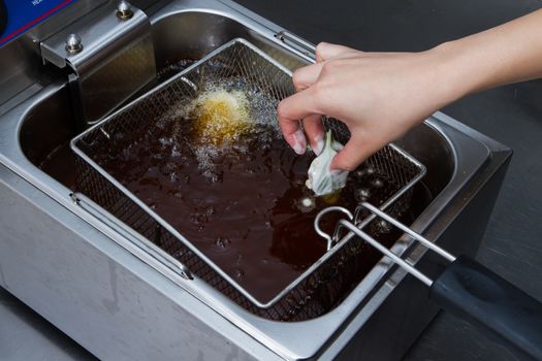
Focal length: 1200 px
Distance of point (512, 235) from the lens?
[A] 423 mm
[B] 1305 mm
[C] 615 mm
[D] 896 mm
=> D
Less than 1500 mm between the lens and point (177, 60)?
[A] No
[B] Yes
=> B
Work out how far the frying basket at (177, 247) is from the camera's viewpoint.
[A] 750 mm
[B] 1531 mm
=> A
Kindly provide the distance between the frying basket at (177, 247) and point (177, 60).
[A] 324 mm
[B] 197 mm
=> B
